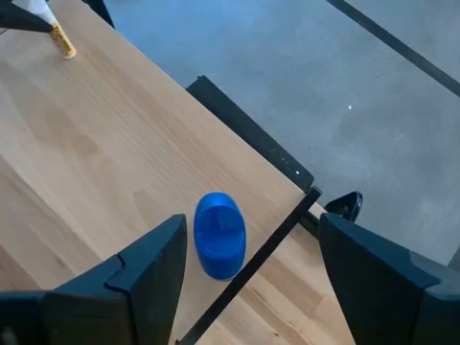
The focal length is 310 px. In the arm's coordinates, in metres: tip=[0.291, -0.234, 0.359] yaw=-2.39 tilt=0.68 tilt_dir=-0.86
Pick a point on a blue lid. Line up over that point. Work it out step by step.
Blue lid: pixel (221, 235)
Spot straight below the gripper: (235, 252)
Offset right in the image ~ -0.010 m
Offset up in the image ~ 0.012 m
Image right, in the arm's axes = (cos(yaw), sin(yaw)) = (cos(-2.39), sin(-2.39)) = (-0.731, -0.683)
Image up, in the arm's axes = (-sin(yaw), cos(yaw)) = (0.683, -0.731)
Move = offset right * image right + offset up * image up = -0.010 * (-0.731, -0.683) + 0.012 * (0.683, -0.731) = (0.016, -0.002) m
Target = tip + move = (0.291, -0.234) + (0.016, -0.002) = (0.307, -0.236) m
Length of the move = sqrt(0.016**2 + (-0.002)**2) = 0.016 m
Lined up before moving (within 0.02 m)? 0.016 < 0.02, so yes
